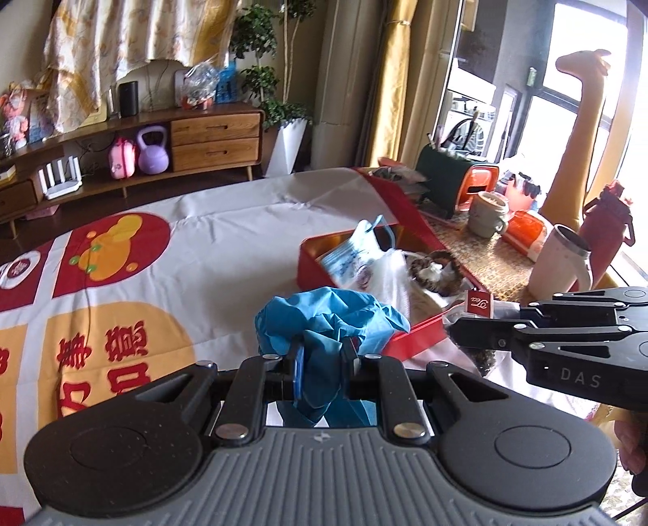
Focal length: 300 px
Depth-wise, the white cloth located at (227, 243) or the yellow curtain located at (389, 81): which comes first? white cloth
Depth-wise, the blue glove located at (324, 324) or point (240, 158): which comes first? blue glove located at (324, 324)
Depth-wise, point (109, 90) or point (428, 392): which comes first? point (428, 392)
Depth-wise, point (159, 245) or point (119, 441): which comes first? point (119, 441)
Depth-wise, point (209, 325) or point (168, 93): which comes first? point (209, 325)
